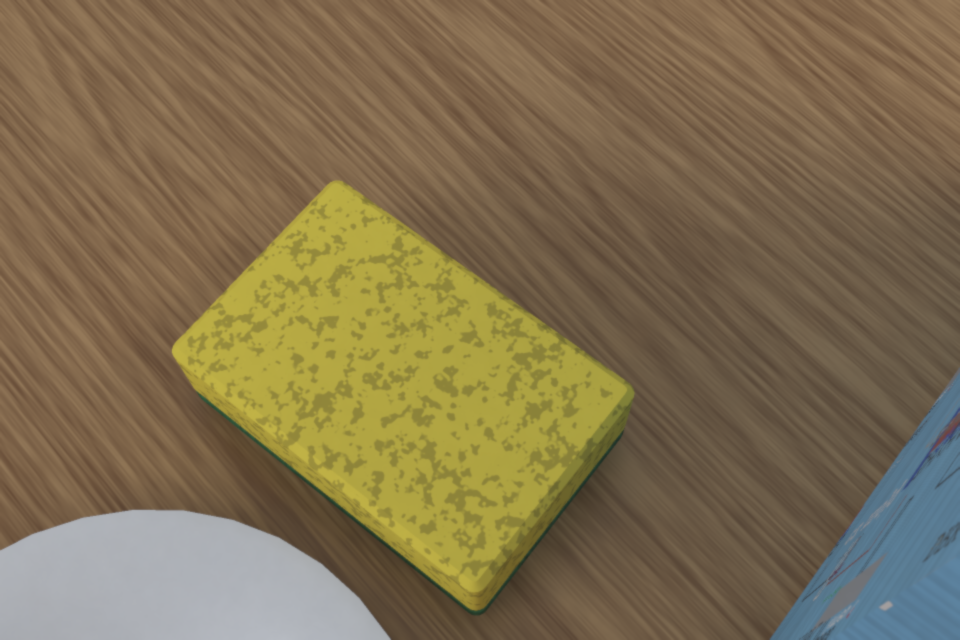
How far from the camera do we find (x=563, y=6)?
0.379 meters

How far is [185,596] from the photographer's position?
295 mm

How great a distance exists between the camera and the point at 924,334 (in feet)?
1.089

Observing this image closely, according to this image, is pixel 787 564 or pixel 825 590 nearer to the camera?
pixel 825 590

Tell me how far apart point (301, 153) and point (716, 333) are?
0.432ft

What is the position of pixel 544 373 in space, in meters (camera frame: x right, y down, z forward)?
(0.016, 0.013, 0.294)

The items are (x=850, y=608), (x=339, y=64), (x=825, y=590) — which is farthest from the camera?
(x=339, y=64)

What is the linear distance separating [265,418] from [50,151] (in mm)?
126

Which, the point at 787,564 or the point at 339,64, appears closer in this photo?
the point at 787,564

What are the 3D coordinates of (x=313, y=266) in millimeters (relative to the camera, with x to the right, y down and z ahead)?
(-42, -14, 307)

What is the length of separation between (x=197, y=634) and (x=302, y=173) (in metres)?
0.135

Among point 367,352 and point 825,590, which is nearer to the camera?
point 825,590

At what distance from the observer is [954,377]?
32.0 centimetres

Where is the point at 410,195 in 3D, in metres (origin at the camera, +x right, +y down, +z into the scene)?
(-0.020, -0.036, 0.352)

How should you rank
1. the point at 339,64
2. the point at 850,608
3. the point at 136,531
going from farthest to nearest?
the point at 339,64 > the point at 136,531 > the point at 850,608

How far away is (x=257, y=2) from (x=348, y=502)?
0.174 metres

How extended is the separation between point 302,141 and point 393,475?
12.2 cm

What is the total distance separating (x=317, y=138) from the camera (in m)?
0.360

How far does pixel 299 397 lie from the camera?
0.293 meters

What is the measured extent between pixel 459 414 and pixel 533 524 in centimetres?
3.2

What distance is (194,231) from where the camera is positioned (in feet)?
1.141

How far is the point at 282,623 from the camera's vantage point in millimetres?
291

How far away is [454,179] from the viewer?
354 mm
